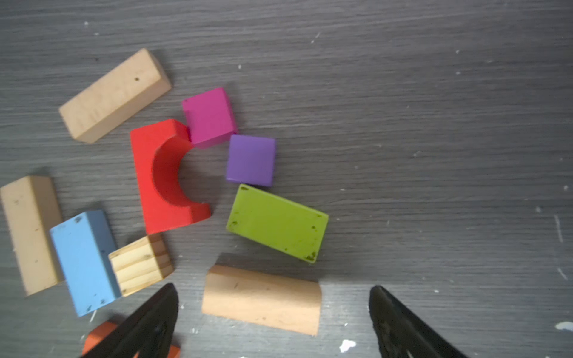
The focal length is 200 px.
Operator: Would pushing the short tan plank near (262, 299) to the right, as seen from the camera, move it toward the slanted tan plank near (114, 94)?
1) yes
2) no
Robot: 2
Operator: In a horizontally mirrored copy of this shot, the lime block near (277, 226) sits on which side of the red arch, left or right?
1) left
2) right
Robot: 1
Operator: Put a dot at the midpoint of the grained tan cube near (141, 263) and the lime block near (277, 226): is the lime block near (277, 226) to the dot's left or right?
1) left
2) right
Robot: 2
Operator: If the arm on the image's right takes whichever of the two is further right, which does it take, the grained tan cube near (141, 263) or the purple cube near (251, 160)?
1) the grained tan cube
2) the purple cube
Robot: 2
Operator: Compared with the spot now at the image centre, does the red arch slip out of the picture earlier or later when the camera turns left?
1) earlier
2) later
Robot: 2
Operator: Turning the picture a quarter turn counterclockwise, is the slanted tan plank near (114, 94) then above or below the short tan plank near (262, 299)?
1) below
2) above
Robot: 1
